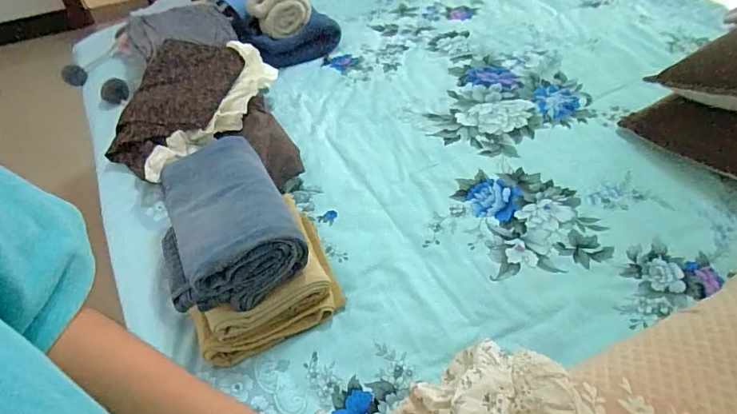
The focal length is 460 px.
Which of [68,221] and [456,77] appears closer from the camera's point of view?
[68,221]

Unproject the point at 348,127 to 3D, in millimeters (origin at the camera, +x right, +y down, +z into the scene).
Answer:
(-47, -192, 1114)

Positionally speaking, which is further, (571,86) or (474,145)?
(571,86)

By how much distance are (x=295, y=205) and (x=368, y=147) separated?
0.759 feet

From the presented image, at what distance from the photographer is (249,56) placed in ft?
3.579

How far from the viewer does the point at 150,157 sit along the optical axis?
936 mm

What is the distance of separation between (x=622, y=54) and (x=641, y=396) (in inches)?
40.83

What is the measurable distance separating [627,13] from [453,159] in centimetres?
80.3

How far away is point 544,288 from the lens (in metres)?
0.770

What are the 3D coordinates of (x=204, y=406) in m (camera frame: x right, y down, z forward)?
(-0.104, 0.126, 0.292)

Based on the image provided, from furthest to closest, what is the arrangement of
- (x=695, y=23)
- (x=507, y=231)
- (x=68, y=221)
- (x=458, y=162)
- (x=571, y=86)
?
(x=695, y=23)
(x=571, y=86)
(x=458, y=162)
(x=507, y=231)
(x=68, y=221)

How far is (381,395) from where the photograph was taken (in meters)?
0.666

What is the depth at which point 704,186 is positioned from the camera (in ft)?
2.861

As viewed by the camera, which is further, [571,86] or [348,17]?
[348,17]

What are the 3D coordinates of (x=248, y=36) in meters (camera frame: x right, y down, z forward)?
(-0.333, -0.475, 1.283)

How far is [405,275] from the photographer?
2.619 feet

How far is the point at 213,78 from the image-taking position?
1064 millimetres

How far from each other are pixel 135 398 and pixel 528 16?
1440 mm

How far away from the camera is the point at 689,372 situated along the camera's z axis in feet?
1.570

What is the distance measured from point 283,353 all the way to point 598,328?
0.488 metres

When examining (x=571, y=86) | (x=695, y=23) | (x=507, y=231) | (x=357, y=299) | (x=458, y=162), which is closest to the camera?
(x=357, y=299)

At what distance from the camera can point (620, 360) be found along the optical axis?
1.644ft

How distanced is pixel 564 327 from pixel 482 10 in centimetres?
111.0
